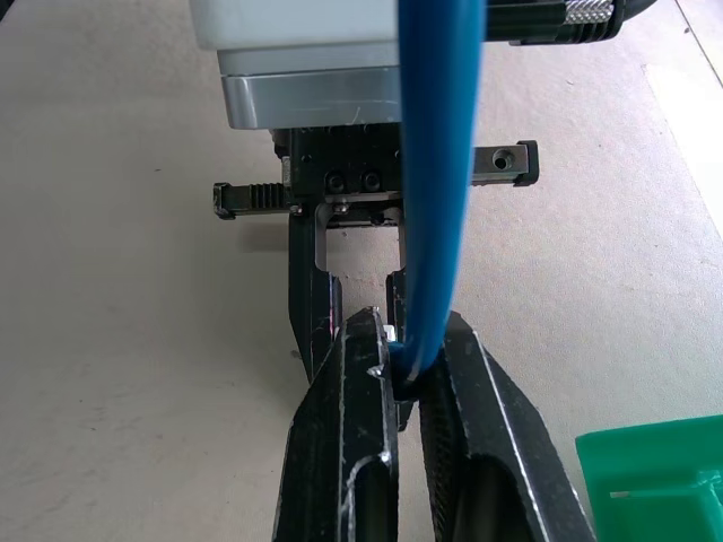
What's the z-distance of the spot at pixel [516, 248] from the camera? 17.5 centimeters.
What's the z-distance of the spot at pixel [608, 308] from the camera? 16.4 centimeters.
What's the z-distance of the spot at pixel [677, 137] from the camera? 20.0 centimeters.
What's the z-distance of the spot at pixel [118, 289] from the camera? 16.6 centimeters.
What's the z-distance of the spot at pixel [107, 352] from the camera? 15.6 centimeters.
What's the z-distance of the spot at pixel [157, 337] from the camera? 15.8 centimeters.
